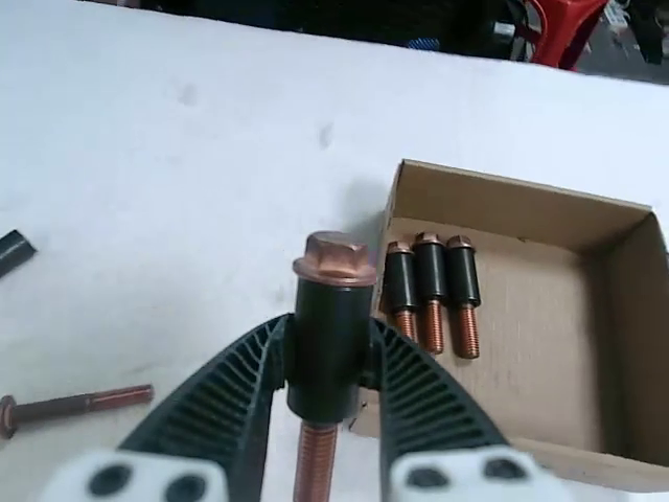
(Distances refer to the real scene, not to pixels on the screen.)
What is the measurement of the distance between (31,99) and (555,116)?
402mm

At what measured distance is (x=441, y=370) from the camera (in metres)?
0.106

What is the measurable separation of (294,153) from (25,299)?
0.626 feet

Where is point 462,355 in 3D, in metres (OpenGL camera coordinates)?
(0.076, -0.062, -0.270)

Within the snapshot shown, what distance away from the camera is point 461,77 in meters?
0.401

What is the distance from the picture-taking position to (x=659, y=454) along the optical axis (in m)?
0.228

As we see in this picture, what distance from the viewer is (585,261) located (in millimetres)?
310

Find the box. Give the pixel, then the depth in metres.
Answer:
[544,346], 0.279 metres

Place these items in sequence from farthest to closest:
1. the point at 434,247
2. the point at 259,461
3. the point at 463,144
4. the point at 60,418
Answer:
the point at 463,144, the point at 434,247, the point at 60,418, the point at 259,461

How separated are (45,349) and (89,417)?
0.047 m

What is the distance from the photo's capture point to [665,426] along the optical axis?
22.8cm

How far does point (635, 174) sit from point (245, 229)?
0.289 metres

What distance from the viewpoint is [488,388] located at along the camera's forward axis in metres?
0.264

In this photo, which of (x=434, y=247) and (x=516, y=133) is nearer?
(x=434, y=247)

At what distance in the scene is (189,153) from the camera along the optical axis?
336 mm

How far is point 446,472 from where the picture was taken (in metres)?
0.076

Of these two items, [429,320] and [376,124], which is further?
[376,124]

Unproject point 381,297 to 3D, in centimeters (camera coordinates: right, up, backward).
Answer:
(3.1, -3.1, -28.1)
